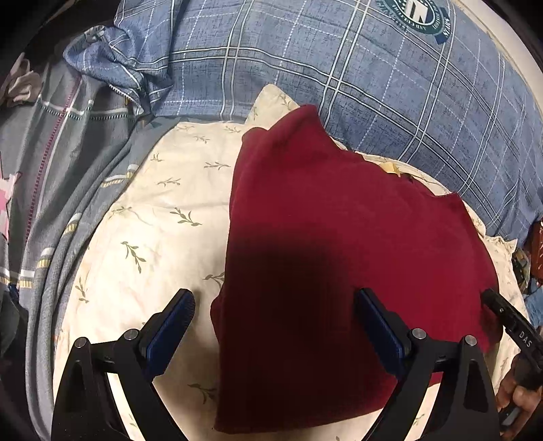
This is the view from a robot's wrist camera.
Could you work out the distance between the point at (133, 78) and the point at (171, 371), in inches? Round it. 13 in
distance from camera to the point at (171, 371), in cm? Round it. 8 cm
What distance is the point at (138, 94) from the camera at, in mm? 204 mm
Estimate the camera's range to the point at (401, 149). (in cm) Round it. 26 cm
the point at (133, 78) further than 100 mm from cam Yes
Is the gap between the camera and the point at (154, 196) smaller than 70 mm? No
